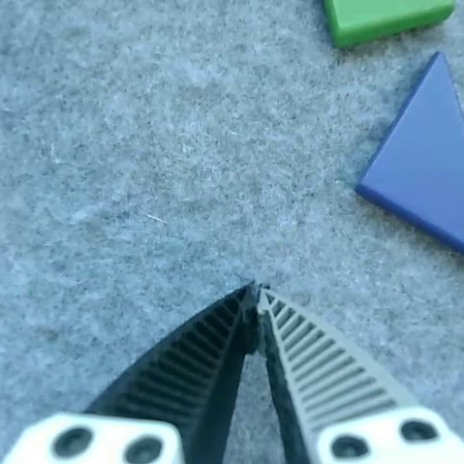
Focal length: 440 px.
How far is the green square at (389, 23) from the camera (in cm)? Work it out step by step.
Physical span ≈ 3.2 cm
Endpoints: (328, 23), (437, 23)
Span in pixels = 437 - 328 = 109 px
Distance from the camera = focal length · physical span / span in pixels = 440 · 3.2 / 109 = 12.9 cm
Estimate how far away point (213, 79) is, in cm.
13.6
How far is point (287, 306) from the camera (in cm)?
11.3
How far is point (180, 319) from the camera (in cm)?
13.2
